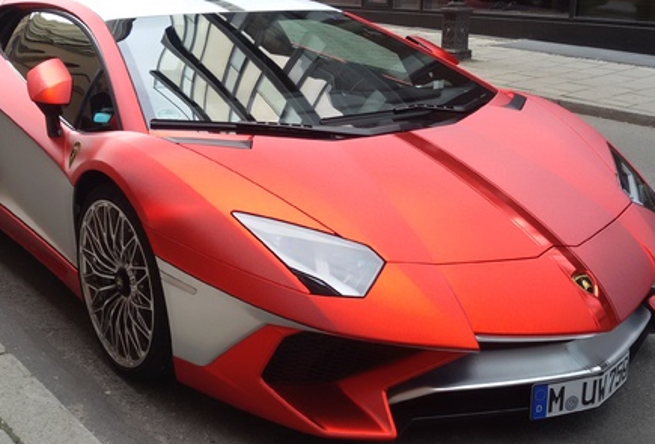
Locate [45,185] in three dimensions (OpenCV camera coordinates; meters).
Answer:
(-1.16, -0.15, 3.72)

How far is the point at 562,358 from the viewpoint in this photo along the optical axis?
2767mm

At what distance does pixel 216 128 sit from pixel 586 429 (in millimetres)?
1626

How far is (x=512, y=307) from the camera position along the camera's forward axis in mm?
2689

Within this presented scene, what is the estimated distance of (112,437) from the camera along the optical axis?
292cm

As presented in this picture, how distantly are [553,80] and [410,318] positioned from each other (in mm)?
8483

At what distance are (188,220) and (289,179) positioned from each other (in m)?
0.35

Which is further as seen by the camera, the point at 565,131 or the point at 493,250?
the point at 565,131

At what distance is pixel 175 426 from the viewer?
118 inches

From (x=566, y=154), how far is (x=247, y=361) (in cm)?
160

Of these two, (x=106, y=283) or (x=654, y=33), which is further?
(x=654, y=33)

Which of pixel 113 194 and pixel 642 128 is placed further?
pixel 642 128

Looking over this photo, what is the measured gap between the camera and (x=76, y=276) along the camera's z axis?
3.56 meters

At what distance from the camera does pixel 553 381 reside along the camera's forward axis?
2.72m

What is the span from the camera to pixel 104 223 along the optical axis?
323 centimetres

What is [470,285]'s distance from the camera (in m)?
2.70

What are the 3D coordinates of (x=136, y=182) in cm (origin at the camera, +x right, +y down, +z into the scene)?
(-64, -13, 303)

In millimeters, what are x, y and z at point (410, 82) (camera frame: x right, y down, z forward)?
(360, -610, 3947)

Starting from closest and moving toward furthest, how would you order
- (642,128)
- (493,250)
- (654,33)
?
(493,250) → (642,128) → (654,33)

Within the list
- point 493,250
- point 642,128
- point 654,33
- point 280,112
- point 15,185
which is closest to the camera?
point 493,250

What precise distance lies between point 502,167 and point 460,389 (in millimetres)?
963

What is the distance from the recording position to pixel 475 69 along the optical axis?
11.2m

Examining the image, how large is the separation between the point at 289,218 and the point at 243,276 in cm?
23
